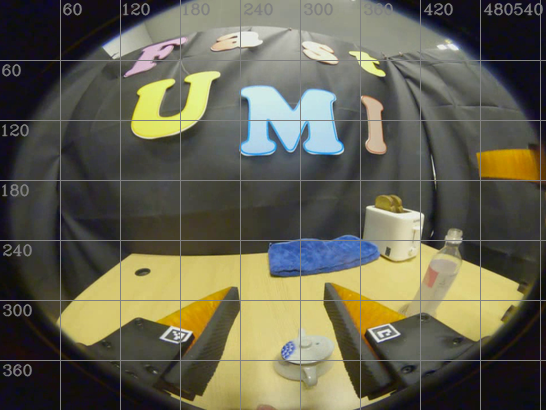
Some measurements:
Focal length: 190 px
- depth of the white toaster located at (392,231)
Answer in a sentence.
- The camera is 470 mm from the white toaster located at (392,231).
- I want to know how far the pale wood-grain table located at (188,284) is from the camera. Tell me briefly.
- Estimated at 420 mm.
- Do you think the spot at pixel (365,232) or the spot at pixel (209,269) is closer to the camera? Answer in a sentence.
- The spot at pixel (209,269) is nearer the lens.
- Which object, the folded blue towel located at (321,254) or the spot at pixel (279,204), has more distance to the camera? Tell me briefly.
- The spot at pixel (279,204), I'd say.
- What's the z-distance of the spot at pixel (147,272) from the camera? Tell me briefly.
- About 456 mm from the camera.
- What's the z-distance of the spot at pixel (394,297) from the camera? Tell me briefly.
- 296 mm.
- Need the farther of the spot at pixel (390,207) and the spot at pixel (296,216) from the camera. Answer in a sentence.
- I'd go with the spot at pixel (296,216).
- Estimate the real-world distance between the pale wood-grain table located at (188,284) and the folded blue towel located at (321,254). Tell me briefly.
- Estimated: 411 mm.
